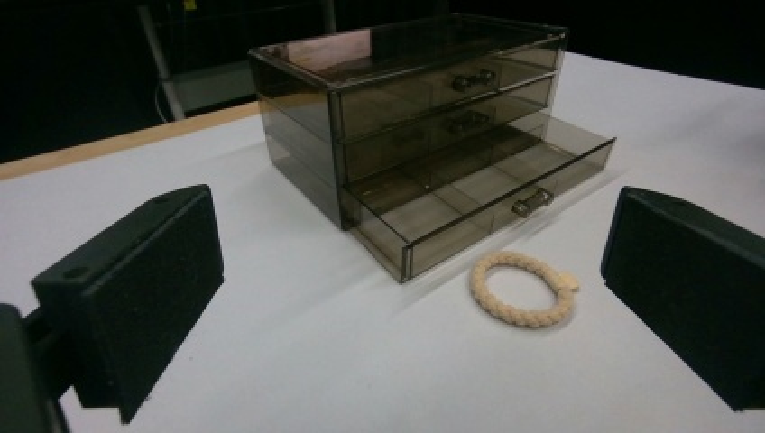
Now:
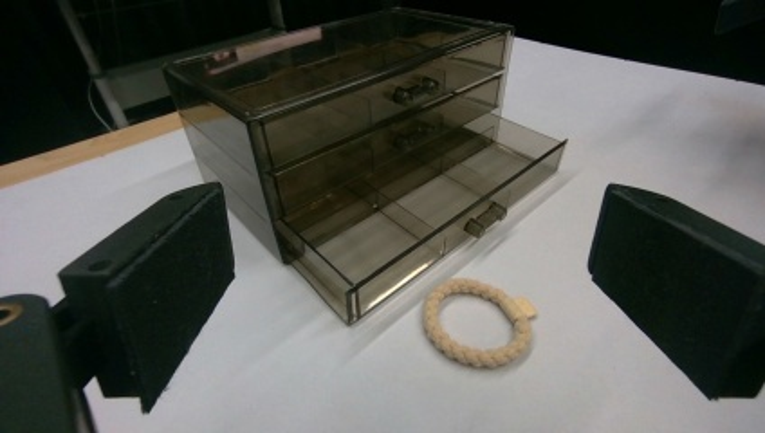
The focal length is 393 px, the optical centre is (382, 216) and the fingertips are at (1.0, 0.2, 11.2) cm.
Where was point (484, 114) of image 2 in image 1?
[533, 112]
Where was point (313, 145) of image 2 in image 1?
[380, 121]
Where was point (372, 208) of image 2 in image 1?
[424, 189]
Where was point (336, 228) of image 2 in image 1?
[392, 202]
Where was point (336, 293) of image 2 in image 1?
[390, 256]
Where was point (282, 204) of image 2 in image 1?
[347, 173]
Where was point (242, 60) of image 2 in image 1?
[317, 50]
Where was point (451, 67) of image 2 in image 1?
[506, 65]
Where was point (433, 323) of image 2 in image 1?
[480, 286]
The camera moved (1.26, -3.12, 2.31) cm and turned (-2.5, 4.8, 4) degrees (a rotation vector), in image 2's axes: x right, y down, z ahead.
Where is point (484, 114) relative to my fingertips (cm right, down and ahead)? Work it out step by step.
Match in image 1: (533, 112)
Lens distortion: small
Corrected for the turn = (533, 112) rotated by (2.5, -4.8, -4) degrees = (490, 87)
Disparity in y = 87 − 114 = -27 px
Pixels from centre = 87 − 216 = -129 px
Depth = (focal length × move down − pixels from centre × move ahead) ÷ disparity = (393 × (-3.12) − (-129) × 2.31) ÷ (-27) = (-1226.16 − (-297.99)) ÷ (-27) = -928.17 ÷ (-27) = 34.4 cm
Right of the camera = (x − centre x) × depth ÷ focal length = (484 − 382) × 34.4 ÷ 393 = 8.9 cm
Down from the camera = (y − centre y) × depth ÷ focal length = (114 − 216) × 34.4 ÷ 393 = -8.9 cm
Offset = (right, down, depth) − fingertips = (8.9, -8.9, 34.4) − (1.0, 0.2, 11.2) = (7.9, -9.1, 23.2) cm
Would the fingertips close on that exact spot? no
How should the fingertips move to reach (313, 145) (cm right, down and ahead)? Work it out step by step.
Match in image 1: (380, 121)
Lens distortion: small
Corrected for the turn = (380, 121) rotated by (2.5, -4.8, -4) degrees = (339, 104)
Disparity in y = 104 − 145 = -41 px
Pixels from centre = 104 − 216 = -112 px
Depth = (focal length × move down − pixels from centre × move ahead) ÷ disparity = (393 × (-3.12) − (-112) × 2.31) ÷ (-41) = (-1226.16 − (-258.72)) ÷ (-41) = -967.44 ÷ (-41) = 23.6 cm
Right of the camera = (x − centre x) × depth ÷ focal length = (313 − 382) × 23.6 ÷ 393 = -4.1 cm
Down from the camera = (y − centre y) × depth ÷ focal length = (145 − 216) × 23.6 ÷ 393 = -4.3 cm
Offset = (right, down, depth) − fingertips = (-4.1, -4.3, 23.6) − (1.0, 0.2, 11.2) = (-5.1, -4.5, 12.4) cm
Would the fingertips close on that exact spot? no
